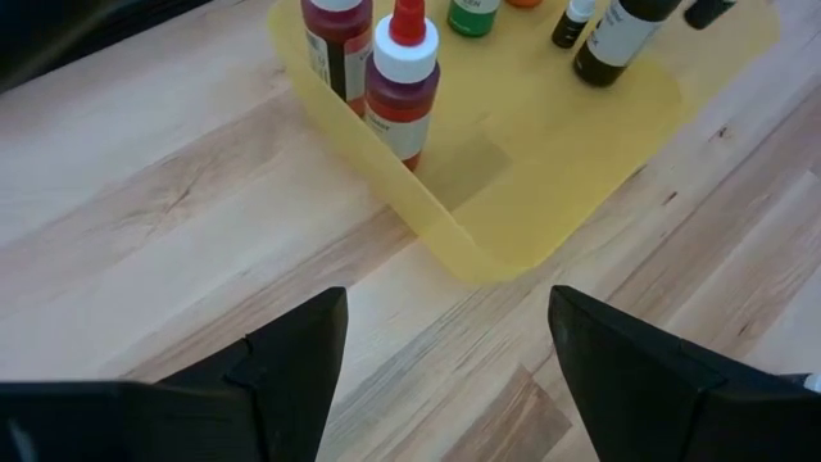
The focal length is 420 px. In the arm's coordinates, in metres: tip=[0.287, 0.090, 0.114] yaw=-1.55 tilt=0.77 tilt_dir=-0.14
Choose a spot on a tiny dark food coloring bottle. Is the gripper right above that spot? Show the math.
Tiny dark food coloring bottle: at (631, 21)
Spot straight below the gripper: (398, 362)
Offset right in the picture: about 0.134 m
Offset up in the picture: about 0.196 m
Picture right, in the arm's axes = (cos(yaw), sin(yaw)) = (cos(-1.55), sin(-1.55)) = (0.021, -1.000)
Picture up, in the arm's axes = (-sin(yaw), cos(yaw)) = (1.000, 0.021)
Move = offset right * picture right + offset up * picture up = 0.134 * (0.021, -1.000) + 0.196 * (1.000, 0.021) = (0.199, -0.130) m
Goal = tip + move = (0.287, 0.090) + (0.199, -0.130) = (0.486, -0.040) m
Length of the move = sqrt(0.199^2 + (-0.130)^2) = 0.238 m
Lined up (within 0.02 m)? 0.238 >= 0.02, so no
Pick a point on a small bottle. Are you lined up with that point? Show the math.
Small bottle: at (403, 66)
Spot straight below the gripper: (398, 362)
Offset right in the picture: about -0.012 m
Offset up in the picture: about 0.104 m
Picture right, in the arm's axes = (cos(yaw), sin(yaw)) = (cos(-1.55), sin(-1.55)) = (0.021, -1.000)
Picture up, in the arm's axes = (-sin(yaw), cos(yaw)) = (1.000, 0.021)
Move = offset right * picture right + offset up * picture up = -0.012 * (0.021, -1.000) + 0.104 * (1.000, 0.021) = (0.104, 0.014) m
Goal = tip + move = (0.287, 0.090) + (0.104, 0.014) = (0.391, 0.104) m
Length of the move = sqrt(0.104^2 + 0.014^2) = 0.105 m
Lined up (within 0.02 m)? 0.105 >= 0.02, so no
